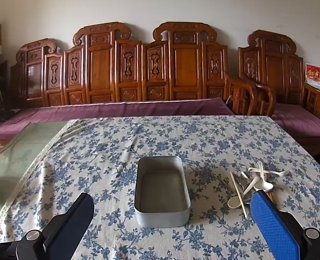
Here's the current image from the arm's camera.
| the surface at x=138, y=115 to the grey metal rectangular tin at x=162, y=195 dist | 0.87 metres |
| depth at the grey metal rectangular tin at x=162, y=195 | 0.49 metres |
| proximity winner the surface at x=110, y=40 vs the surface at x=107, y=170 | the surface at x=107, y=170 |
